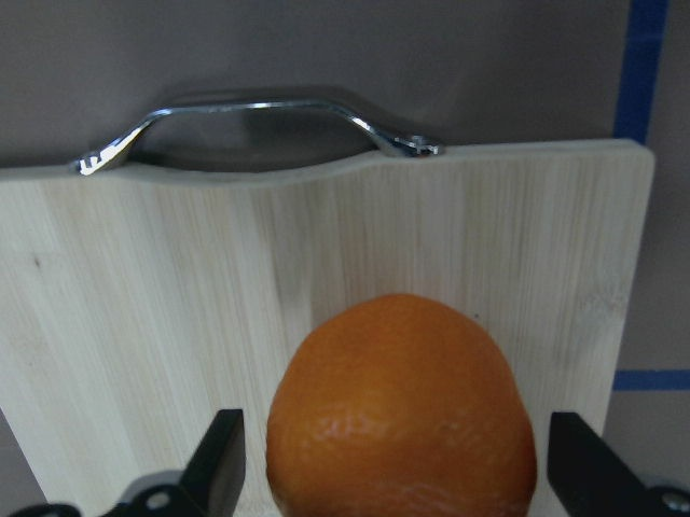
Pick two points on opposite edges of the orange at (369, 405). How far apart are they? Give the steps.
Real size ≈ 7.1 cm
Edges: (272, 405), (522, 405)
Apparent size = 522 - 272 = 250 px
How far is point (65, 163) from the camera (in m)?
0.167
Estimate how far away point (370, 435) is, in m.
0.122
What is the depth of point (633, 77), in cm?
14.0
